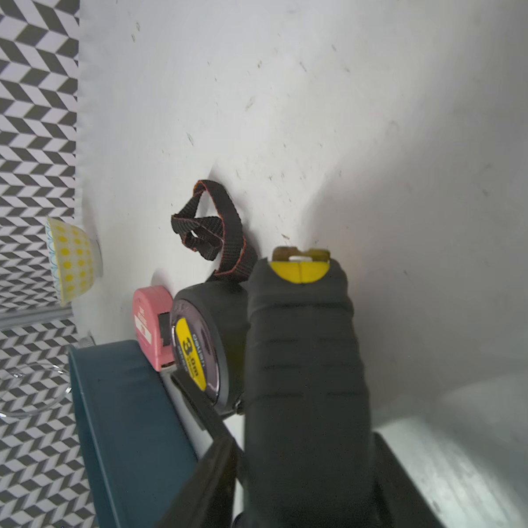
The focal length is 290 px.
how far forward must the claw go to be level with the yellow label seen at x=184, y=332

50 mm

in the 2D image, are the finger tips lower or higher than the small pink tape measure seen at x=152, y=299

lower

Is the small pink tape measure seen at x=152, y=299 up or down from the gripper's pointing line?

down

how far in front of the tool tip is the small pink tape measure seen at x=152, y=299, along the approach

134 mm

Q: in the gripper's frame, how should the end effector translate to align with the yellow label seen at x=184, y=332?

47 mm left and 3 mm up

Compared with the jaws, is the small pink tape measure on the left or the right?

left

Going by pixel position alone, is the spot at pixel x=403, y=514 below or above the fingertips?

below

